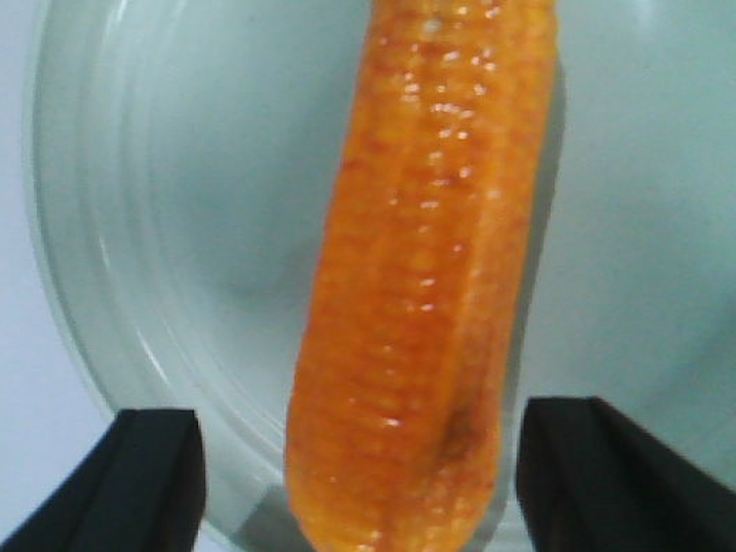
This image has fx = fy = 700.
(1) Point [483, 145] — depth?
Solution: 11.9cm
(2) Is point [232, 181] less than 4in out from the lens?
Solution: Nope
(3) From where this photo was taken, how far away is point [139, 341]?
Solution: 17.3cm
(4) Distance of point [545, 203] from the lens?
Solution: 15.3cm
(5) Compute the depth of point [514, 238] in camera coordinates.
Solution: 12.7cm
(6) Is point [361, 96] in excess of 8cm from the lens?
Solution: Yep
